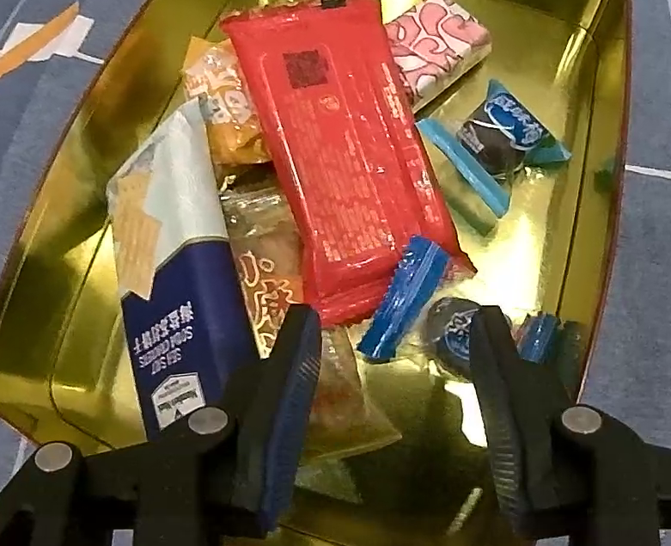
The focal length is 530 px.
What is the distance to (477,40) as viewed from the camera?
18.6 cm

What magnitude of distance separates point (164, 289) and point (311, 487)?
0.272 ft

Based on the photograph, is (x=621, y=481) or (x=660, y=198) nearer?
(x=621, y=481)

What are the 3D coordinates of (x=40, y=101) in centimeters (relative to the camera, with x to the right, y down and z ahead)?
(-14.6, -7.6, 22.0)

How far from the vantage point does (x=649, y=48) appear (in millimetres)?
203

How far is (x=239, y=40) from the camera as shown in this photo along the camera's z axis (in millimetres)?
165

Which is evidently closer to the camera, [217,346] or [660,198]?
[217,346]

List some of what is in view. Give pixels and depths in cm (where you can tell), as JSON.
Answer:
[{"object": "dark blue-wrapped sweet", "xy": [453, 328], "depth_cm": 15.8}, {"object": "red wrapper", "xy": [350, 152], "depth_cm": 16.8}, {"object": "clear packet", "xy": [272, 264]}, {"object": "orange packet", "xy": [229, 105], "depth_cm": 17.9}]

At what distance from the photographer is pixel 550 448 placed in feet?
0.248

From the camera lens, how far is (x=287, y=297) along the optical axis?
172 millimetres

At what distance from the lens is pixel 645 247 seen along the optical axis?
182 mm

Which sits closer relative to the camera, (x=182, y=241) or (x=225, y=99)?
(x=182, y=241)

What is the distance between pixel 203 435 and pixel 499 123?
14.0 centimetres

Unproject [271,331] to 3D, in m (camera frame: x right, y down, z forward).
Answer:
(-0.020, 0.019, 0.168)

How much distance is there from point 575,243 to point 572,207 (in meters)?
0.016

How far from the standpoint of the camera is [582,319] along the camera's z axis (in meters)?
0.142

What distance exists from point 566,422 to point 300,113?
126mm

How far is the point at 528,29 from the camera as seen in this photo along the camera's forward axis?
0.209 m
